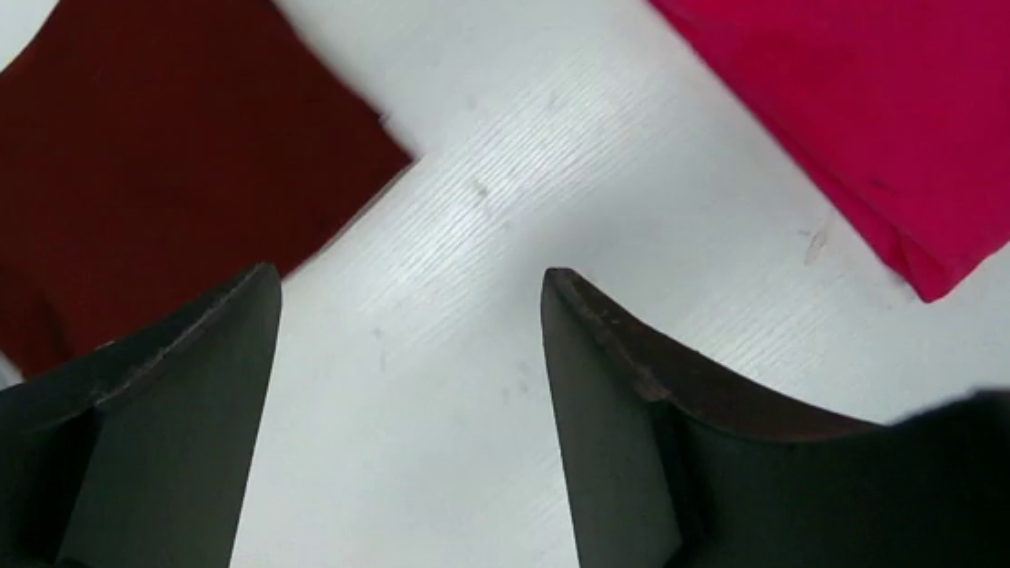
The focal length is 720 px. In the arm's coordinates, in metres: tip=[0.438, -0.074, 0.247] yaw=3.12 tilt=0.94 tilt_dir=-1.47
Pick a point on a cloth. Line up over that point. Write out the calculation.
Cloth: at (165, 145)
Where the gripper would land: (500, 250)
Error right in the image ≈ -0.175 m
Error up in the image ≈ 0.055 m
Image right, in the arm's axes = (cos(yaw), sin(yaw)) = (cos(3.12), sin(3.12)) = (-1.000, 0.022)
Image up, in the arm's axes = (-sin(yaw), cos(yaw)) = (-0.022, -1.000)
Move = error right × image right + error up × image up = -0.175 × (-1.000, 0.022) + 0.055 × (-0.022, -1.000) = (0.174, -0.059) m
New position = tip + move = (0.438, -0.074) + (0.174, -0.059) = (0.612, -0.133) m
Length of the move = √(0.174² + (-0.059)²) = 0.184 m
Lined up before the move (within 0.02 m)? 0.184 ≥ 0.02, so no
